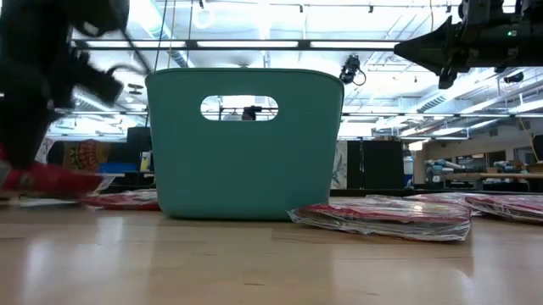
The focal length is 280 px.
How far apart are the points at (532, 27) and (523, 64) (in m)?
0.046
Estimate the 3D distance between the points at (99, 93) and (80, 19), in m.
0.075
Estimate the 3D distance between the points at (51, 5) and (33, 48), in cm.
4.9
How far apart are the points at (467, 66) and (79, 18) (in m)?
0.478
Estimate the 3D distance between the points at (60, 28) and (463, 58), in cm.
52.0
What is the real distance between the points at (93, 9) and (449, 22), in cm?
42.0
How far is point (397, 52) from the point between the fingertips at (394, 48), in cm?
1.0
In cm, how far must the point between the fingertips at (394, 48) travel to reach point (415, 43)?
3.2
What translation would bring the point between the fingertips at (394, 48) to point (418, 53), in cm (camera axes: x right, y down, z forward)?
2.2, 1.9, -3.0
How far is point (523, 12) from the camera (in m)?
0.375
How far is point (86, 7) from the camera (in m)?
0.242
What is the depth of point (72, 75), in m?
0.291
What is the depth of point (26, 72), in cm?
22.3
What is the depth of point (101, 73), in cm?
30.5
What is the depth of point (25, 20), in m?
0.268
